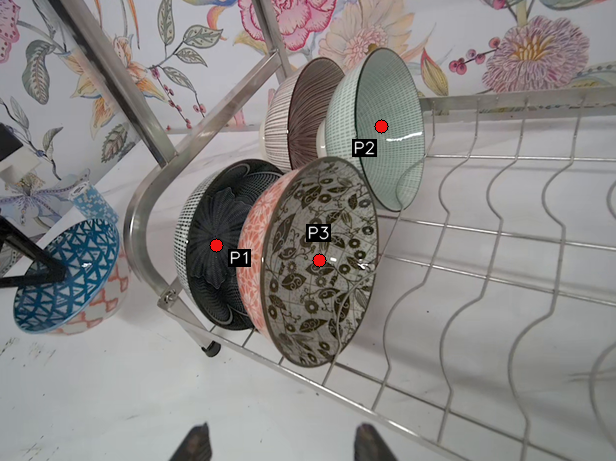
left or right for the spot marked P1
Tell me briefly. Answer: Hmm, left.
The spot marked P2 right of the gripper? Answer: Yes
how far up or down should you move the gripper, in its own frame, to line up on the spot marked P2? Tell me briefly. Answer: You need 5.0 centimetres up.
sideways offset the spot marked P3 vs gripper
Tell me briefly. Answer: It comes to 3.4 centimetres right.
